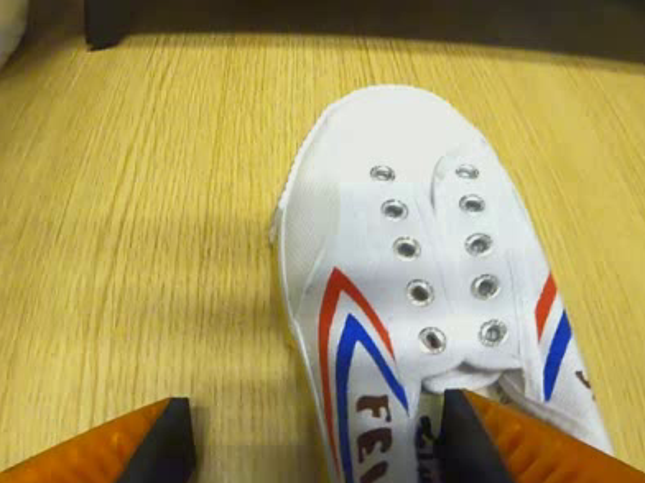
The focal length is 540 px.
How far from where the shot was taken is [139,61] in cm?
29.9

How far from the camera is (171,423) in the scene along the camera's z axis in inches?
5.55

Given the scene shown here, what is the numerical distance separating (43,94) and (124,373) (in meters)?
0.20

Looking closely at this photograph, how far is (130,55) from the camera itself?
30.2 centimetres

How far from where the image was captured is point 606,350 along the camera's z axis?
0.700ft

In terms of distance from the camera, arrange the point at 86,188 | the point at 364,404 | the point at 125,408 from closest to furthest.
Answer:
the point at 364,404
the point at 125,408
the point at 86,188

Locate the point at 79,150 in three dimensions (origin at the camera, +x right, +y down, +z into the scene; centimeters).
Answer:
(-12.9, -5.2, 25.4)

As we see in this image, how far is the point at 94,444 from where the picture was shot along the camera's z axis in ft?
0.40

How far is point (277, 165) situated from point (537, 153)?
14.8cm

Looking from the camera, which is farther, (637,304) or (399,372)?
(637,304)

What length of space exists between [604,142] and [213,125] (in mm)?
239

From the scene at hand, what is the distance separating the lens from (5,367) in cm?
18.7

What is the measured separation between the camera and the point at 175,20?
0.33m

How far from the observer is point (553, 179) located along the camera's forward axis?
0.27m

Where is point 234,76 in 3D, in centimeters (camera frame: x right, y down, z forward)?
(-5.3, -11.2, 29.8)

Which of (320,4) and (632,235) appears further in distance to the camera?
(320,4)

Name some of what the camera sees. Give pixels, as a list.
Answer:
- white shoe [413,299]

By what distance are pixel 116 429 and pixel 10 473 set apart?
0.04 meters
